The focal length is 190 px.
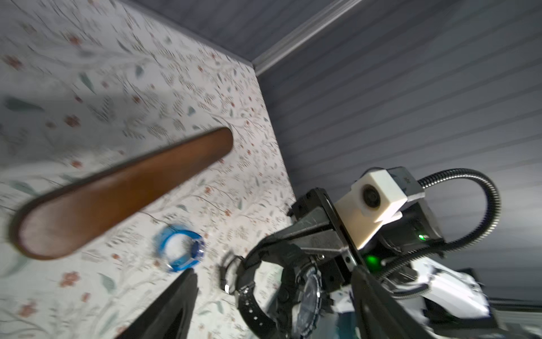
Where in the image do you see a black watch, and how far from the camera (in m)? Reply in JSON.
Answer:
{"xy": [305, 293], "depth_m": 0.133}

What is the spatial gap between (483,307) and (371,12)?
769 millimetres

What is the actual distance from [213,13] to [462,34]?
701 millimetres

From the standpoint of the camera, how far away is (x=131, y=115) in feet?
1.12

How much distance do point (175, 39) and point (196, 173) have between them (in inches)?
15.93

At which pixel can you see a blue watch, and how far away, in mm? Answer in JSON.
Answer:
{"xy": [181, 249], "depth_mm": 355}

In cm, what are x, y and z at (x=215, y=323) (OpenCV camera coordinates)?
(-10.8, 28.1, 37.0)

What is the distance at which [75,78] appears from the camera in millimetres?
289

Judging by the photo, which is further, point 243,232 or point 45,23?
point 243,232

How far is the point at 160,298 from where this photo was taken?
0.07 m

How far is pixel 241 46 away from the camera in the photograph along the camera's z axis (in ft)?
2.32

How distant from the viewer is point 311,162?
0.79 meters

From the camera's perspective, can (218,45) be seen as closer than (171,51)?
No

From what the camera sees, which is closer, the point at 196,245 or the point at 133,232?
the point at 133,232

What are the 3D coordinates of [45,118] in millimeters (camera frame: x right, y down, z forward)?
(-299, -63, 251)

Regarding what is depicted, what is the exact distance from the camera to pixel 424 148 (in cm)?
60.7

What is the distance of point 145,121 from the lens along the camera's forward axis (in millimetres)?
359

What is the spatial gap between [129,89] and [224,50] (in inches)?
15.57

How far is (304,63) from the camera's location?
0.76 metres
